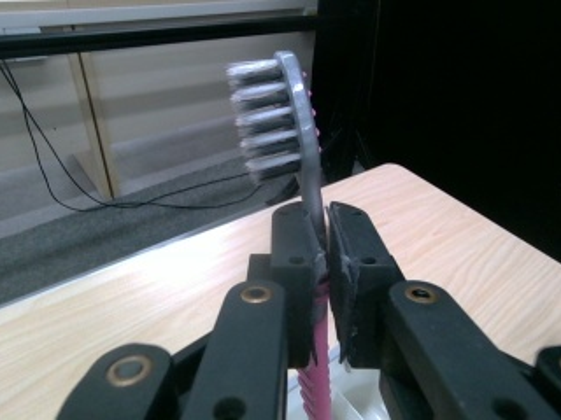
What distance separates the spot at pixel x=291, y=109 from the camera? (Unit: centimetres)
The spot at pixel x=291, y=109 lies at roughly 9 cm from the camera.
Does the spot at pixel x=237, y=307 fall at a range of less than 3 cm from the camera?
nope
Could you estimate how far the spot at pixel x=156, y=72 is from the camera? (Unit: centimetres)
The spot at pixel x=156, y=72 sits 144 cm from the camera.
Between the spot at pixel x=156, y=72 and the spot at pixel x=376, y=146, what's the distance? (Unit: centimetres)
The distance of the spot at pixel x=156, y=72 from the spot at pixel x=376, y=146 is about 92 cm.
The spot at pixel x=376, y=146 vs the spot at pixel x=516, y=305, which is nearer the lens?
Between the spot at pixel x=376, y=146 and the spot at pixel x=516, y=305, the lens is nearest to the spot at pixel x=516, y=305.
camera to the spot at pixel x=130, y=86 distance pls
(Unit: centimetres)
From where the picture was taken, the spot at pixel x=130, y=86 is about 140 cm away.
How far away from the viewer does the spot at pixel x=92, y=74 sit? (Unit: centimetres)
The range from the camera to the spot at pixel x=92, y=74 is 129 cm.
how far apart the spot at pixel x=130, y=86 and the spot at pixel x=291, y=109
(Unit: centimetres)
The 3D distance between the spot at pixel x=130, y=86 and the spot at pixel x=291, y=109 comes to 148 cm.
